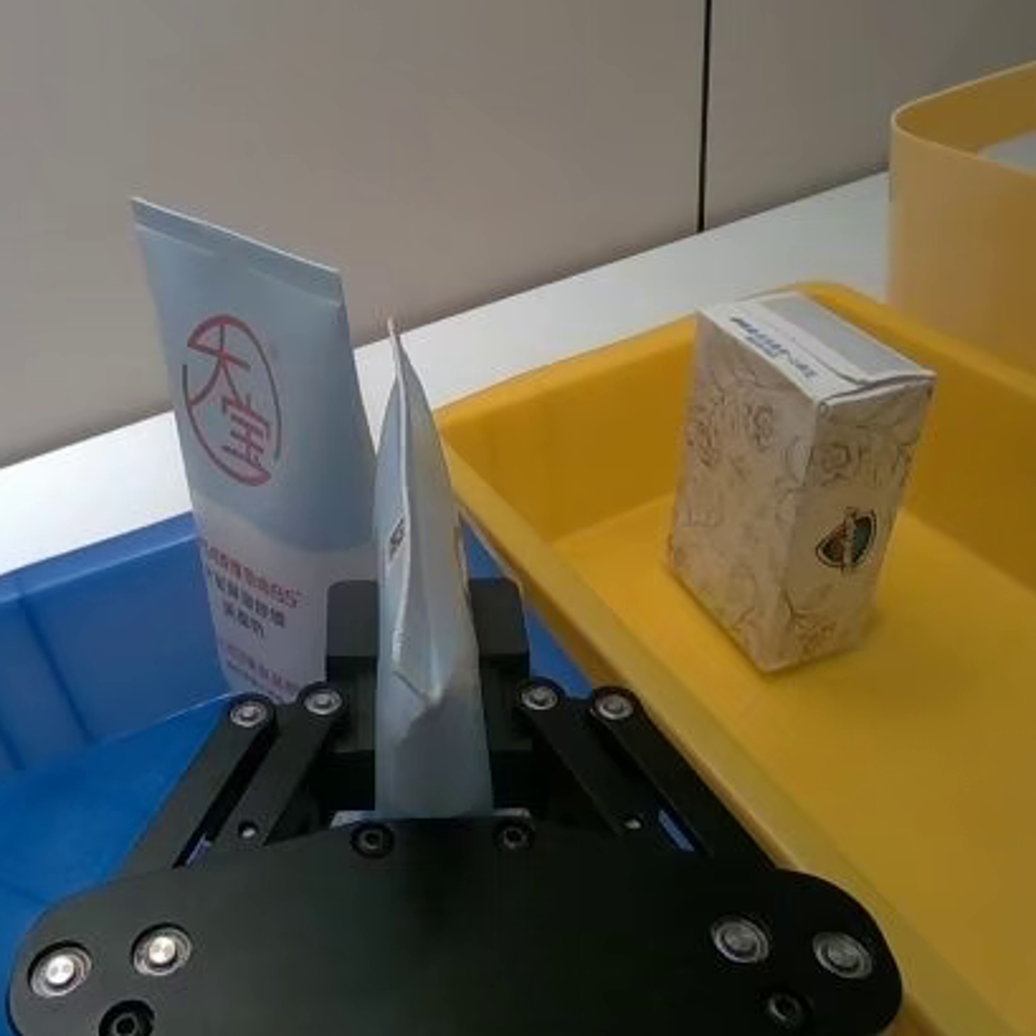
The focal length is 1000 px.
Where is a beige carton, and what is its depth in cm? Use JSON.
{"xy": [804, 404], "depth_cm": 25.7}
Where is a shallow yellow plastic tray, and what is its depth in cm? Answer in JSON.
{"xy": [984, 771], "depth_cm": 27.3}
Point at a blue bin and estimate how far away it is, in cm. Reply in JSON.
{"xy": [16, 720], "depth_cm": 31.0}
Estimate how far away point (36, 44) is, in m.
0.406
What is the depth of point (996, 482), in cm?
31.9
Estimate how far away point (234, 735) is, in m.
0.145
